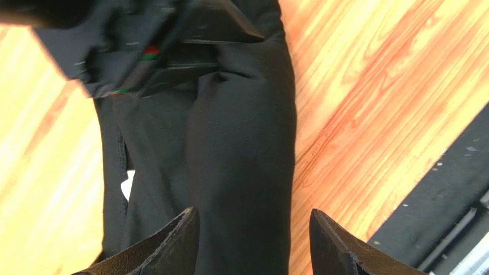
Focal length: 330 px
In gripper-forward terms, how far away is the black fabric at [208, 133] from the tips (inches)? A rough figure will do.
3
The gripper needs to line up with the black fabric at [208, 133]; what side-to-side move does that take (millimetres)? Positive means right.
-30
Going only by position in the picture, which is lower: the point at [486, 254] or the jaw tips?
the point at [486, 254]
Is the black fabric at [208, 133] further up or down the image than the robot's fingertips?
up
